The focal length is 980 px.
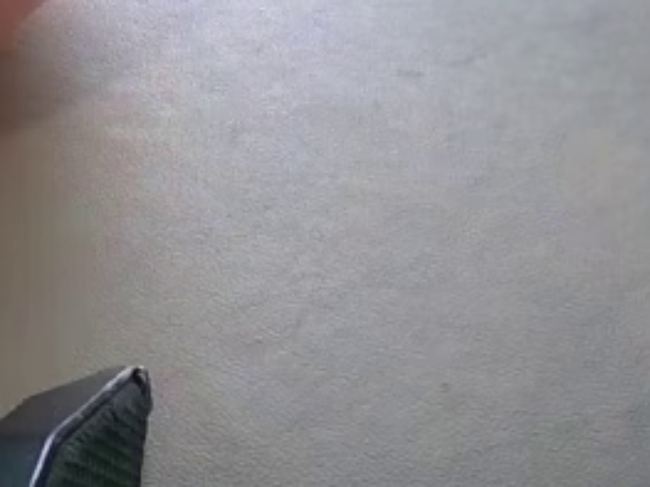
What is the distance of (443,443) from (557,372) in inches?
0.71

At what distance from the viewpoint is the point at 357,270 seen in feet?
0.417

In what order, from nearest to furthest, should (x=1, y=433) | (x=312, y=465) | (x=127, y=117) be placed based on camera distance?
(x=1, y=433) < (x=312, y=465) < (x=127, y=117)

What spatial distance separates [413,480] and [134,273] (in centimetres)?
4.5

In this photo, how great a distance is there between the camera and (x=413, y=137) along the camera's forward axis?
0.482 ft

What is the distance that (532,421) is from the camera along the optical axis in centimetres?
11.2

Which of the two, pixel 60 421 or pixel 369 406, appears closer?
pixel 60 421

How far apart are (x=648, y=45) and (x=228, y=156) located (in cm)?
7.6

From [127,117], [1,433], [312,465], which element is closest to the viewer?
[1,433]

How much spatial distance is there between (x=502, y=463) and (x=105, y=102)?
0.080 m

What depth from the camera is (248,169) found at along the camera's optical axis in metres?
0.140

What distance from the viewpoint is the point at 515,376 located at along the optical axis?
0.116 meters

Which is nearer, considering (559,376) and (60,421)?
(60,421)

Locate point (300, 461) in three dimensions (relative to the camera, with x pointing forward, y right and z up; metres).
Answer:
(0.106, -0.003, -0.024)

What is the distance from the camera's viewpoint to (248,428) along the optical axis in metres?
0.109

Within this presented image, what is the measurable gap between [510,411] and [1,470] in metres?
0.060

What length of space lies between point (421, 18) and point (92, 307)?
80mm

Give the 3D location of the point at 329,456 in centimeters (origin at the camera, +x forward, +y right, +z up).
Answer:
(10.7, 0.1, -2.3)

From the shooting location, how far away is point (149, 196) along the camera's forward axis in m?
0.135

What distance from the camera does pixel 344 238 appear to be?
0.131 meters

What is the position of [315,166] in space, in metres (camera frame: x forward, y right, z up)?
(0.141, -0.001, 0.010)

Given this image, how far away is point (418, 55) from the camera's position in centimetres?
16.2

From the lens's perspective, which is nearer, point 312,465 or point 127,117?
point 312,465
